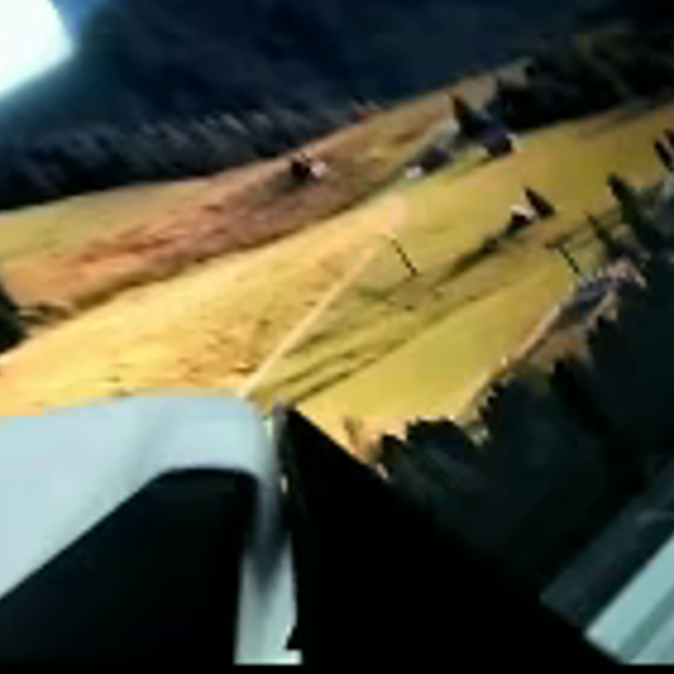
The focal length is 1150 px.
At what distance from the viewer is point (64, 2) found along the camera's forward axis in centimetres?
46.6

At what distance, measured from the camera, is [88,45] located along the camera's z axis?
0.46 meters

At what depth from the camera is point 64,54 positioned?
45.7cm

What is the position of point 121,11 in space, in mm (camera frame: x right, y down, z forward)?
(-90, -137, 472)

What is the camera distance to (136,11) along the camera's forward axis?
47.4 cm

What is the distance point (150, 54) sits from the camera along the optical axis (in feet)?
1.54

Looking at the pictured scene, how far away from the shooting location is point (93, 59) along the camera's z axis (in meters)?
0.46

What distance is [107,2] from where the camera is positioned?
1.548ft

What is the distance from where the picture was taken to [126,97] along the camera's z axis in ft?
1.50

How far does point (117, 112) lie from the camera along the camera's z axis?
45.4 centimetres
